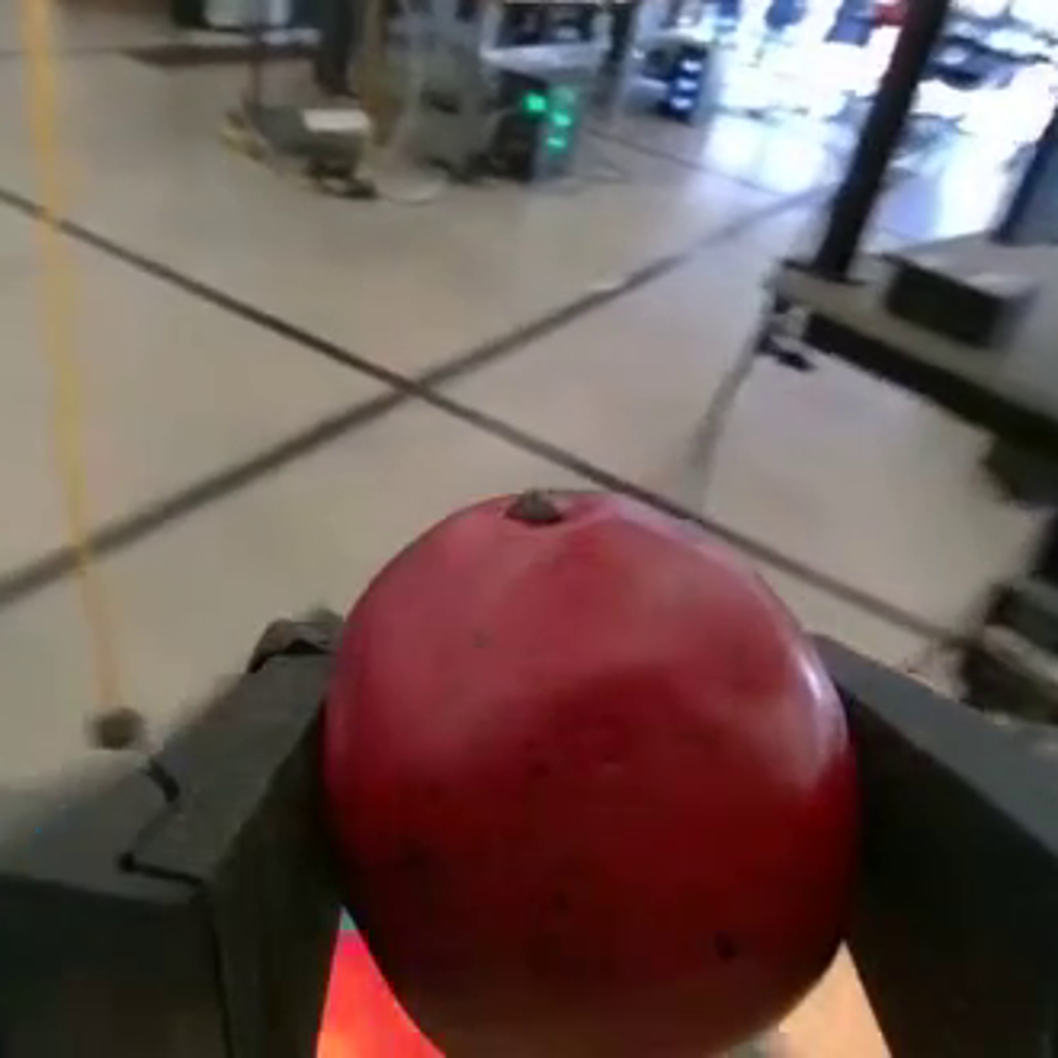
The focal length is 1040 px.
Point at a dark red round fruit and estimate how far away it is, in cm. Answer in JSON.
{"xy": [588, 771], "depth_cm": 7.3}
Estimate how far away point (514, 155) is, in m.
4.59
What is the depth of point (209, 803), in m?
0.07
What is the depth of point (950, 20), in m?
0.95
